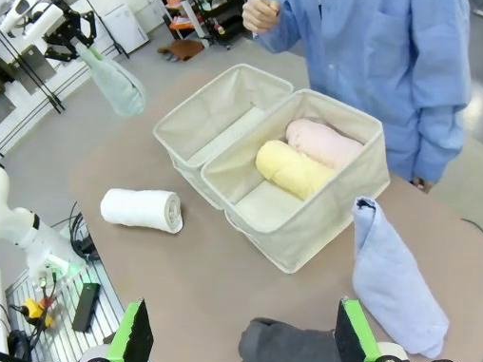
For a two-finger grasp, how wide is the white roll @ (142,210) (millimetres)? 81 mm or so.
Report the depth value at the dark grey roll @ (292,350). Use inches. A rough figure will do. I'd estimate 18 in.
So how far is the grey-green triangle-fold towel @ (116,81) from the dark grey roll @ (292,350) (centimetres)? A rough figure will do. ~59 cm
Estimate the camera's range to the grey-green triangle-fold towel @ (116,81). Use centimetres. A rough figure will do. The grey-green triangle-fold towel @ (116,81) sits about 63 cm away.
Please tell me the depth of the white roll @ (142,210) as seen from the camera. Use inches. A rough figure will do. Estimated at 29 in.
